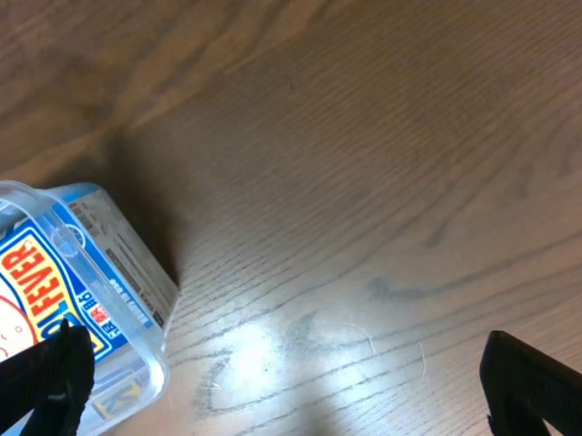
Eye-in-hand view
- lateral gap from the fingertips to the container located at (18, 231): left by 16 cm
